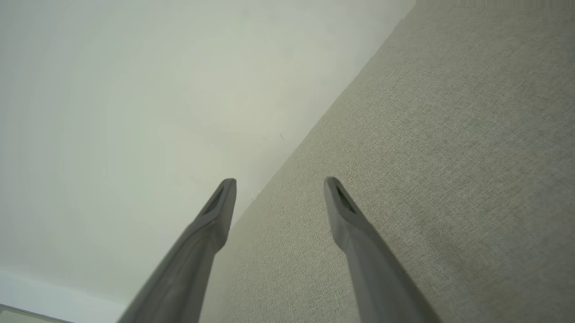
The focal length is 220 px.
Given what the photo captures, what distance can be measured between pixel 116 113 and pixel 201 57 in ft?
0.92

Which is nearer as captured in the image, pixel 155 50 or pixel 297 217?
pixel 297 217

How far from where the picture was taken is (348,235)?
83 millimetres

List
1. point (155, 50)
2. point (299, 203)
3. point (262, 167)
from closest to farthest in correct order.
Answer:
point (299, 203), point (155, 50), point (262, 167)

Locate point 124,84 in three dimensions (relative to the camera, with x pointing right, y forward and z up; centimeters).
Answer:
(-40.6, 52.8, 23.2)

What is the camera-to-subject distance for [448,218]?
0.517ft

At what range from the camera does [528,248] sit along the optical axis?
0.382 ft

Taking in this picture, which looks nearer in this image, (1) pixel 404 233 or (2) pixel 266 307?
(1) pixel 404 233

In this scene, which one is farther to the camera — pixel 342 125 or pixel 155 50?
pixel 155 50

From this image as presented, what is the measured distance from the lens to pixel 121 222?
0.76 m

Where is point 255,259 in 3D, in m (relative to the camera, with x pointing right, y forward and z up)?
(-0.056, 0.364, -0.134)

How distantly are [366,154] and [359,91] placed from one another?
146mm

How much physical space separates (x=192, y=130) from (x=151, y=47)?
0.21 m

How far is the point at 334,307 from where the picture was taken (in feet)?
0.66

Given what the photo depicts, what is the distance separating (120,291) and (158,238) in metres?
0.45

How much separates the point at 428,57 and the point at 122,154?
749 mm

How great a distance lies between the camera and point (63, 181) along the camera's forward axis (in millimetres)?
667

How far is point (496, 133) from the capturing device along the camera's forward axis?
0.506 ft

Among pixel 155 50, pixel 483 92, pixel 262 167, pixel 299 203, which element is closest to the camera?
pixel 483 92

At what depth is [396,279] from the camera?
0.06 m

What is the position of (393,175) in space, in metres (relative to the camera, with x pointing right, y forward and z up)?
(0.100, 0.213, 0.004)

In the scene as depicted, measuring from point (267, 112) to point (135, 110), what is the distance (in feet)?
1.12

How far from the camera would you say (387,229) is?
0.19 meters
